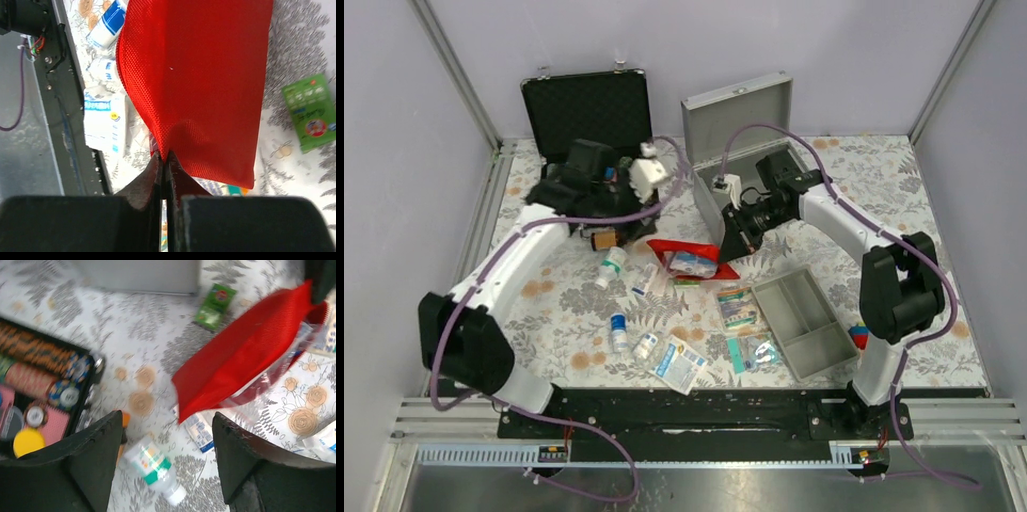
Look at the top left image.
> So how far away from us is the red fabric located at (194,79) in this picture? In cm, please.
around 13.7 cm
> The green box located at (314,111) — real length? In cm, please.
around 6.3 cm
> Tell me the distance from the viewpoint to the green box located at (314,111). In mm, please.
around 205 mm
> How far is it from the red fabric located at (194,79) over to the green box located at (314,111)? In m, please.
around 0.137 m
